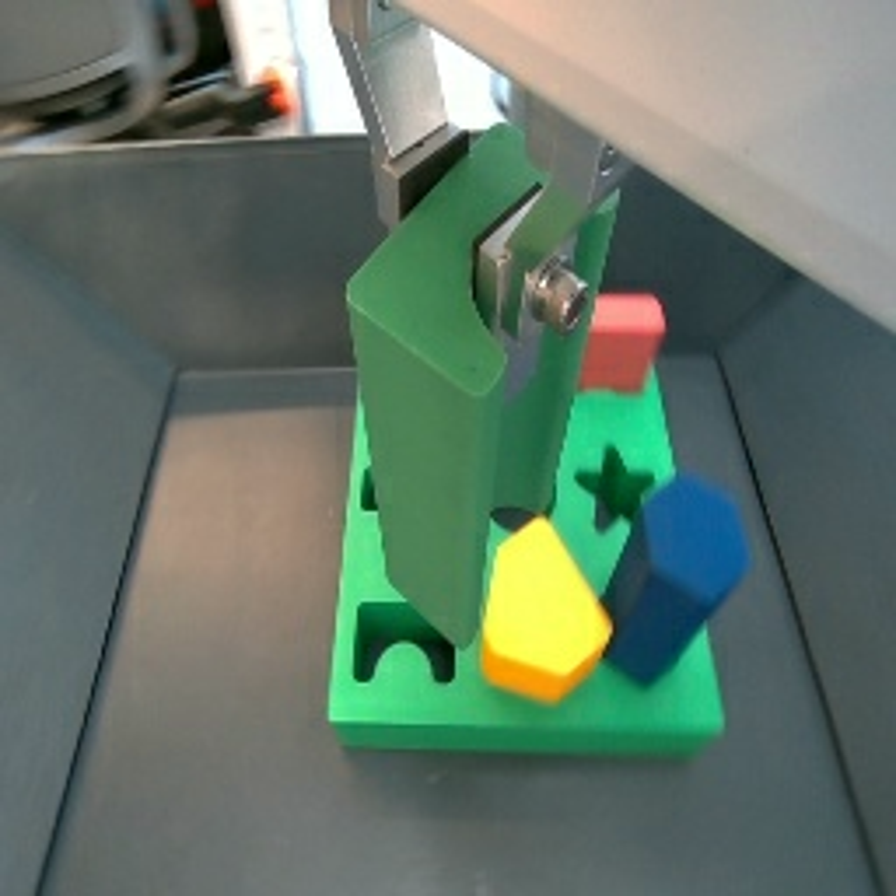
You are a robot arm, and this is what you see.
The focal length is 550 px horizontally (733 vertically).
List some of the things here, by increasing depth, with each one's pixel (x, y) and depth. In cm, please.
1. blue hexagonal block: [684, 551]; 24.9 cm
2. yellow pentagonal block: [544, 628]; 28.6 cm
3. green shape sorting board: [397, 684]; 32.4 cm
4. red block: [628, 330]; 37.7 cm

